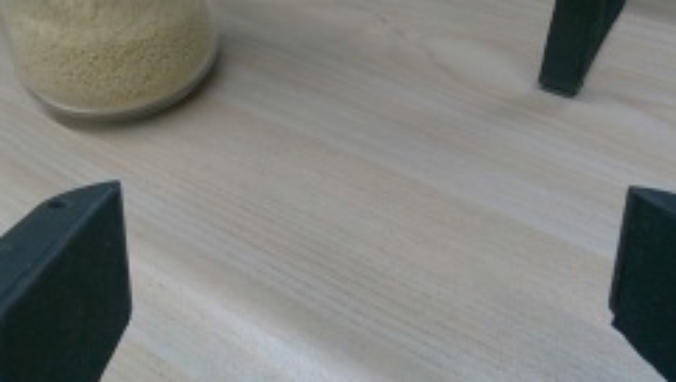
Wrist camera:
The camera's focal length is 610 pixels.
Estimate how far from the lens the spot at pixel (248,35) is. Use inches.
6.5 in.
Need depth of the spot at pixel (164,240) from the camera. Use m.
0.113 m.
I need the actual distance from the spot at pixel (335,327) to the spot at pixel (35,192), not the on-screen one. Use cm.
7.0 cm.
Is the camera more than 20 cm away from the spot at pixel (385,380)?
Nope.
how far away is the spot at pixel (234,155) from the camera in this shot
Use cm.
12.9 cm.
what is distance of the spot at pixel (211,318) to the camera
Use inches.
4.0 in.
